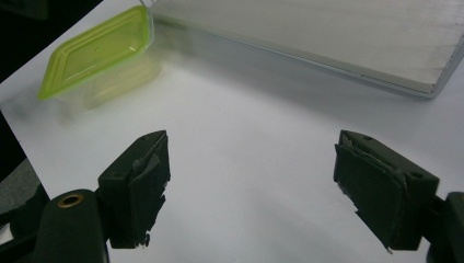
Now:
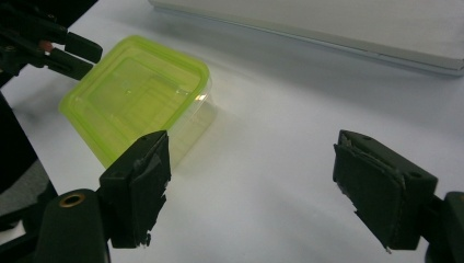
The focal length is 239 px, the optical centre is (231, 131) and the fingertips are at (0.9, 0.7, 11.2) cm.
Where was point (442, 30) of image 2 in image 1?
[416, 57]
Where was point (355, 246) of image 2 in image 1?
[338, 252]
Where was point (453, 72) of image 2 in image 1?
[425, 95]
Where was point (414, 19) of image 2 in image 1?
[392, 45]
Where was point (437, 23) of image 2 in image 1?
[411, 51]
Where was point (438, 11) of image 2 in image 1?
[412, 40]
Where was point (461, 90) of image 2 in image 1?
[431, 111]
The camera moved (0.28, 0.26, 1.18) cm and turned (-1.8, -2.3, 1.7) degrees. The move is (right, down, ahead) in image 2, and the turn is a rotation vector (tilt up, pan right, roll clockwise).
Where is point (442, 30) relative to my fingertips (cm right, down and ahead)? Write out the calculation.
Match in image 1: (416, 57)
Lens distortion: small, but the shift is too small to rely on once the turn is undone
Depth by eye ≈ 17.0 cm
Right of the camera ≈ 15.2 cm
Down from the camera ≈ -7.3 cm
From the fingertips = (right, down, depth) − fingertips = (15.2, -7.3, 17.0) − (0.9, 0.7, 11.2) = (14.3, -8.0, 5.8) cm
Between the fingers? no
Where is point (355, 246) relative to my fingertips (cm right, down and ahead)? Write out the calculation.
Match in image 1: (338, 252)
Lens distortion: small
Without the rotation = (338, 252) rotated by (1.8, 2.3, -1.7) degrees = (351, 242)
Parallax in x = 351 − 355 = -4 px, too small to triangulate
Depth by eye ≈ 14.3 cm
Right of the camera = (x − centre x) × depth ÷ focal length = (355 − 231) × 14.3 ÷ 239 = 7.4 cm
Down from the camera = (y − centre y) × depth ÷ focal length = (246 − 131) × 14.3 ÷ 239 = 6.9 cm
From the fingertips = (right, down, depth) − fingertips = (7.4, 6.9, 14.3) − (0.9, 0.7, 11.2) = (6.5, 6.2, 3.1) cm
Between the fingers? no
